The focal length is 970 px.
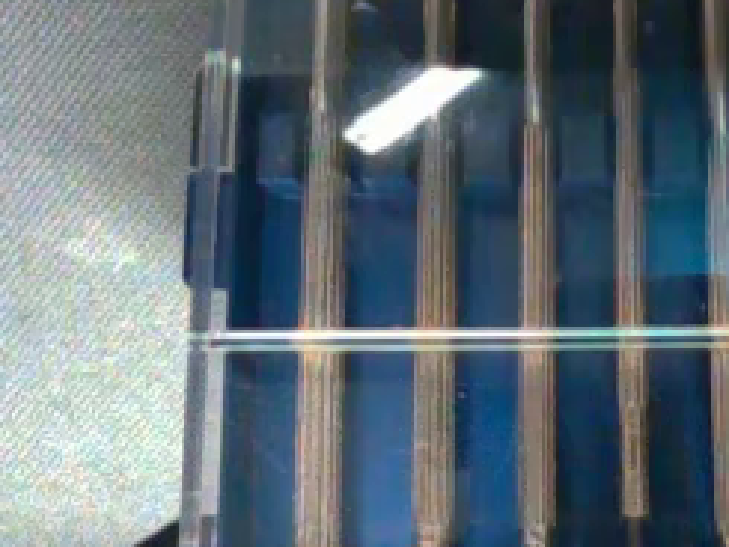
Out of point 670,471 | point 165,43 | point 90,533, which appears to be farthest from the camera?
point 90,533

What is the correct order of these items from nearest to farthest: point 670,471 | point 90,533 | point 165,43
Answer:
point 670,471 → point 165,43 → point 90,533

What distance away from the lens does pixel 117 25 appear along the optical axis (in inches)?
4.67

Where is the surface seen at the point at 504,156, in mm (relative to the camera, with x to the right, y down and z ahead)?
(13, -11, 91)

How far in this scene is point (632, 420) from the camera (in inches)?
3.41

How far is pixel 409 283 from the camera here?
92 millimetres

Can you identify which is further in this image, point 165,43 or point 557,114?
point 165,43

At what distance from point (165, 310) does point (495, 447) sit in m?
0.06

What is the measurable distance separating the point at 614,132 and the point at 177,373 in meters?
0.07

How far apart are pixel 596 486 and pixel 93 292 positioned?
72 mm

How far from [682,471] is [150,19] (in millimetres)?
78

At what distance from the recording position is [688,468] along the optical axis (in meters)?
0.09

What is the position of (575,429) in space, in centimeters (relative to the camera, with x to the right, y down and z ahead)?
(2.0, 1.4, 8.8)

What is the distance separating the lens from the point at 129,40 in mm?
119

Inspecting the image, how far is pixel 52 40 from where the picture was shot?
0.397 feet

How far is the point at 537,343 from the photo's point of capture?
3.49 inches

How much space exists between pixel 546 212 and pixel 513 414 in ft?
0.06

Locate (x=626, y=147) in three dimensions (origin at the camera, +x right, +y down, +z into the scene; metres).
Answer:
(0.025, -0.012, 0.088)

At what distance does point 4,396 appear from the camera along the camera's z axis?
0.14 metres

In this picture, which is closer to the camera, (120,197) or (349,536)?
(349,536)

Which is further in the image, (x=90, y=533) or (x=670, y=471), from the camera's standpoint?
(x=90, y=533)

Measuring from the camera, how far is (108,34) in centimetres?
11.9
